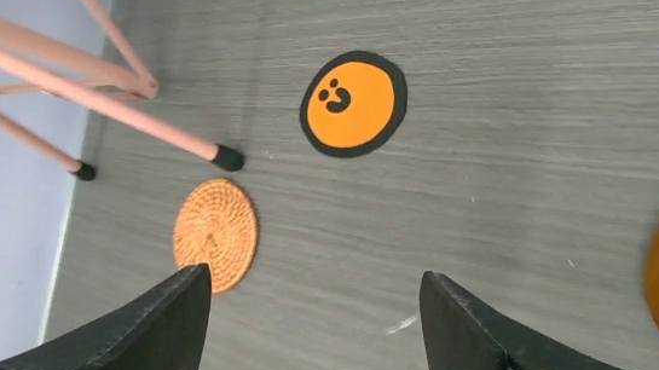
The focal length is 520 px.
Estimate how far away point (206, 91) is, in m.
0.488
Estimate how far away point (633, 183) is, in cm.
28.6
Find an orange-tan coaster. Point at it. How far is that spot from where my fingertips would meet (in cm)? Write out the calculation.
Where the fingertips would meet: at (310, 282), depth ≈ 14.9 cm
Orange-tan coaster: at (354, 97), depth ≈ 39.1 cm
Ahead = object depth - fingertip depth = 39.1 - 14.9 = 24.2 cm
Right of the fingertips ≈ 2.8 cm
Down from the fingertips ≈ -11.1 cm
Distance = √(ahead² + right² + down²) = √(24.2² + 2.8² + (-11.1)²) = 26.8 cm
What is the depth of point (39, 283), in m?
0.614
